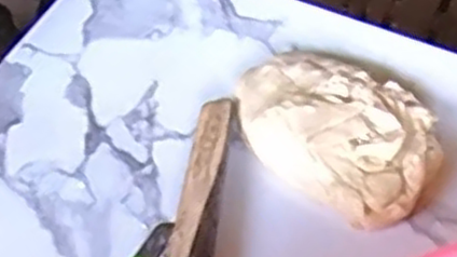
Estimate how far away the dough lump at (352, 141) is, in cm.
72.1
